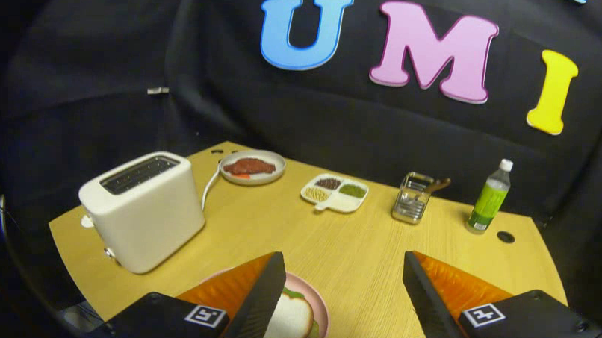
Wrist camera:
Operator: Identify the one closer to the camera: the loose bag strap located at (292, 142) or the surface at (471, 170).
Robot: no loose bag strap in view
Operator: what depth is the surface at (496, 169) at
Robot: 564 millimetres
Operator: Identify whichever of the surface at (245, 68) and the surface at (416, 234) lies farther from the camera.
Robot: the surface at (245, 68)
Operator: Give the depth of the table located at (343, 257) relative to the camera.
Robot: 430 millimetres
